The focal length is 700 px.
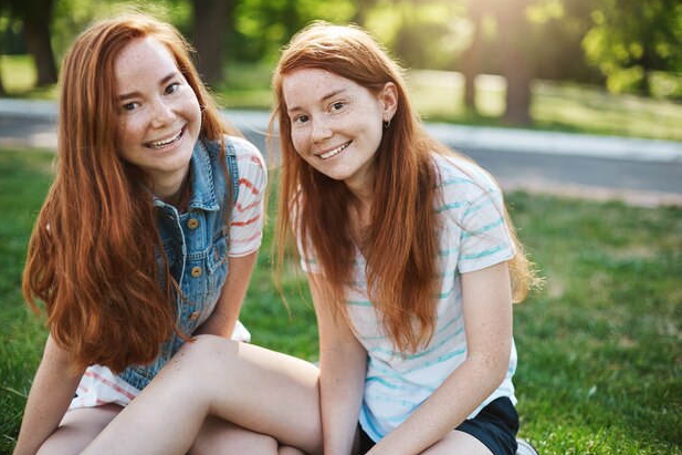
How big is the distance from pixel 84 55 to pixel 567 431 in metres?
2.29

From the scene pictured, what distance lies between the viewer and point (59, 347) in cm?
215

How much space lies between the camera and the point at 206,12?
1586 centimetres

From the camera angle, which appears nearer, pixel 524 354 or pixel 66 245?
pixel 66 245

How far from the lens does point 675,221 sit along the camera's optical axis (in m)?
6.23

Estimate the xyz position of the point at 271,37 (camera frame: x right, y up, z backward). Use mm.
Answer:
(-3120, 8518, -31547)

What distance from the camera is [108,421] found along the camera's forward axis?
2.32m

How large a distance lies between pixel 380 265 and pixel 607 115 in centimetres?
1706

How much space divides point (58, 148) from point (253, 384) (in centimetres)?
92

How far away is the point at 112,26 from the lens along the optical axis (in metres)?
2.05

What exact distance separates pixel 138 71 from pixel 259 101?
14670mm

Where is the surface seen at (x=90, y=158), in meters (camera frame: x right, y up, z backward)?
(-0.73, 0.20, -2.05)

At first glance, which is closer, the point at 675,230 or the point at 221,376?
the point at 221,376

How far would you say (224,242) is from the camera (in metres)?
2.40

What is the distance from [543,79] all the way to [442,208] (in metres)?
31.9

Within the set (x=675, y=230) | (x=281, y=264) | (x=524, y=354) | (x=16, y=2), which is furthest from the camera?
(x=16, y=2)

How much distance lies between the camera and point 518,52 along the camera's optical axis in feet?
46.3

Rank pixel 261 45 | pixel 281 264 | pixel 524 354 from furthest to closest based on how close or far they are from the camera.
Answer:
pixel 261 45
pixel 524 354
pixel 281 264

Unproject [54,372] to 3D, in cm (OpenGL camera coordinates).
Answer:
(-89, -45, -218)

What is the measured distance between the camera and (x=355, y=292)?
231cm

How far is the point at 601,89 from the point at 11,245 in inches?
1123

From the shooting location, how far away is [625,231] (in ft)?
19.4

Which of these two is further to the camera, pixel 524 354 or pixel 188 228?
pixel 524 354
